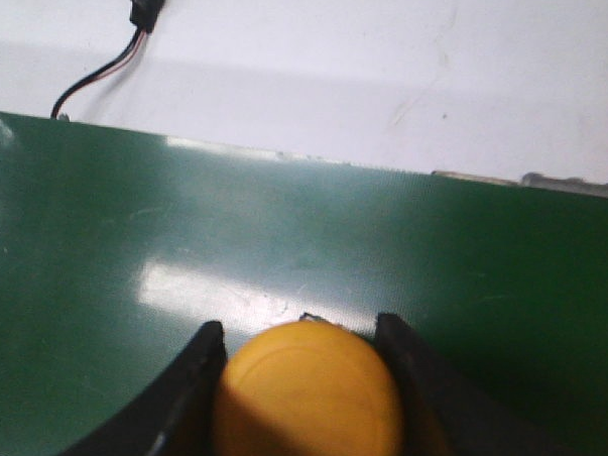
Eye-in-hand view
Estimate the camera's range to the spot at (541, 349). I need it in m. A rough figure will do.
0.18 metres.
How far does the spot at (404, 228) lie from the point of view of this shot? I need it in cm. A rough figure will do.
19 centimetres.
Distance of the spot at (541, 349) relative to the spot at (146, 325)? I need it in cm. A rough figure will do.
15 centimetres.
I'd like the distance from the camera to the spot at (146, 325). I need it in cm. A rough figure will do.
21 centimetres.
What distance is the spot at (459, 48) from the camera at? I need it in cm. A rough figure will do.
28 centimetres.
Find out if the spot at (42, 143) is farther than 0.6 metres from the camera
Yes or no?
No.
